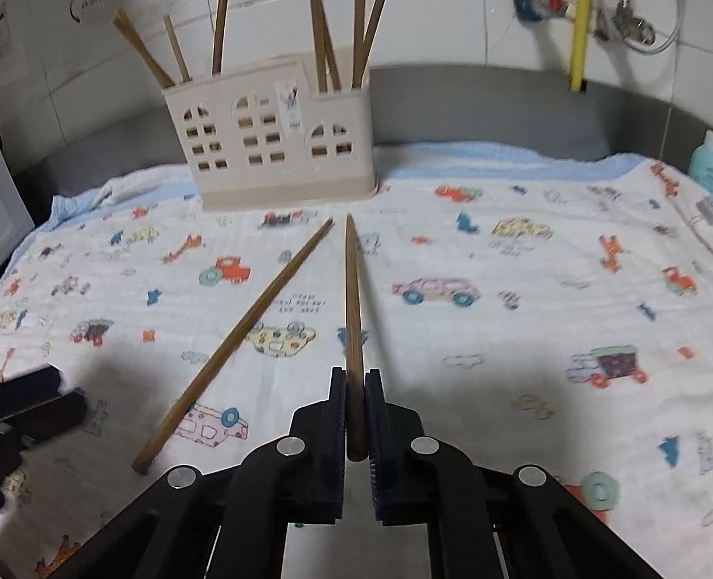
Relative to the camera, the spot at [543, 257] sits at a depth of 0.241 m.
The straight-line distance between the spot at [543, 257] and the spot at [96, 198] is 0.591 m.
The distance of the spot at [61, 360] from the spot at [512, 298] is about 0.352 m.
